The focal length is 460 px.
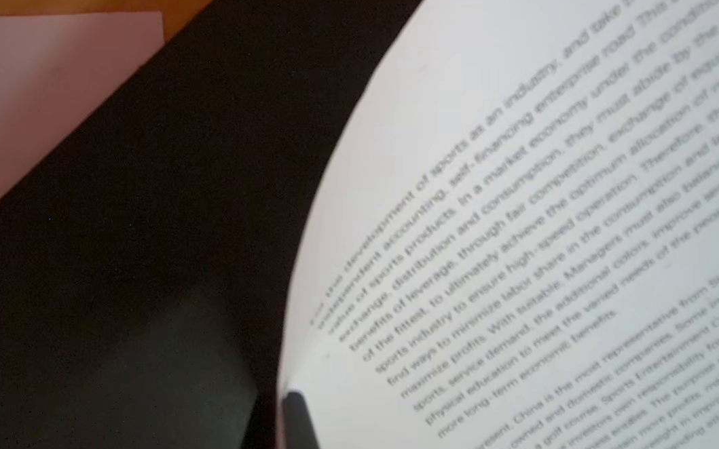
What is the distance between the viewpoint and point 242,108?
0.394ft

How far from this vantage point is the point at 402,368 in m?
0.14

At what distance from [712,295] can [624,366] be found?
0.106 ft

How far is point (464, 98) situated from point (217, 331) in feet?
0.29

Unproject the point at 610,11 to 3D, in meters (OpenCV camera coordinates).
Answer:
(0.057, -0.047, 0.113)

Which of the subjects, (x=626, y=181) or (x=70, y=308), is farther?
(x=626, y=181)

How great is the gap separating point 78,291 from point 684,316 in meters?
0.17

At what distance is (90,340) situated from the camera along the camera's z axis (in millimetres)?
116

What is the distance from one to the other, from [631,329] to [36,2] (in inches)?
7.40

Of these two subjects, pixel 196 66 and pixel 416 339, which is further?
pixel 416 339

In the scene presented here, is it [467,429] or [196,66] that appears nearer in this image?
[196,66]

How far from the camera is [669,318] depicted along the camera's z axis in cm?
15.8

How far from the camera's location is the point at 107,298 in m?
0.12

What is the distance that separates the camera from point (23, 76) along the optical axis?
3.99 inches

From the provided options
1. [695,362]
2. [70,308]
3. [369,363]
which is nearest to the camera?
[70,308]

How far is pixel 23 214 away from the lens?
106 millimetres

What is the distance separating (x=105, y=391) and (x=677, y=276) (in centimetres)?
16.4

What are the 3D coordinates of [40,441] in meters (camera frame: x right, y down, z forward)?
(-0.085, 0.054, 0.115)

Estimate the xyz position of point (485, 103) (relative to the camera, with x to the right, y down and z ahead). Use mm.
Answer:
(30, -29, 118)

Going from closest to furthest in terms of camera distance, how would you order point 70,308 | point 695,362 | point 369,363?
point 70,308 → point 369,363 → point 695,362

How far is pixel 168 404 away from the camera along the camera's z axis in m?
0.12

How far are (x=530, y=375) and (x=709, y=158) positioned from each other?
0.242 feet

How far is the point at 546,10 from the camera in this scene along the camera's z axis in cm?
11.4
